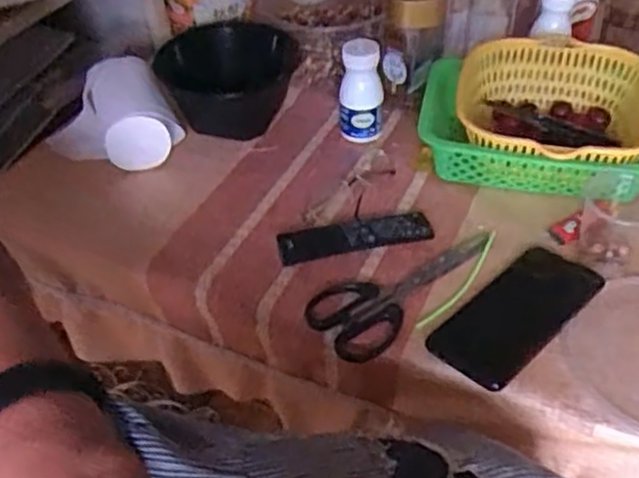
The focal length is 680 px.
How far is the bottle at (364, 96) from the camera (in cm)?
77.1
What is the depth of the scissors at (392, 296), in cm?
62.8
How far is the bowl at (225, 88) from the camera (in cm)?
82.0
